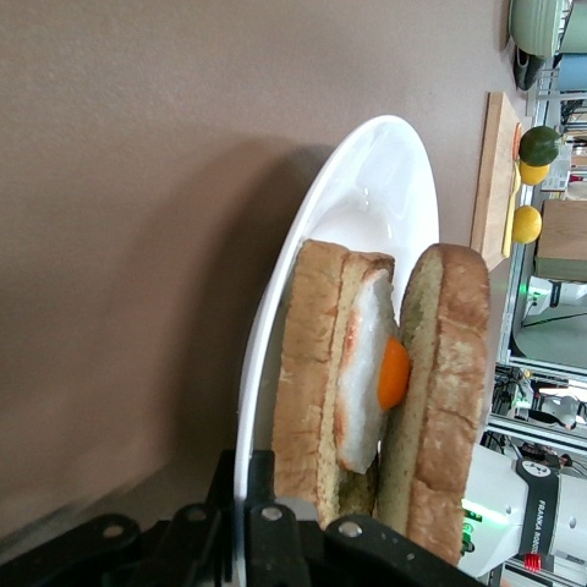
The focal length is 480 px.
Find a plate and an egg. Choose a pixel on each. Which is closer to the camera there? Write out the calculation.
Plate: pixel (371, 201), depth ~ 22.3 cm
Egg: pixel (360, 416), depth ~ 18.8 cm
Depths: 18.8 < 22.3
Closer to the camera: egg
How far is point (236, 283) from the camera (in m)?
0.169
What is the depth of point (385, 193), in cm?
22.7
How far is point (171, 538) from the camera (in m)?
0.107
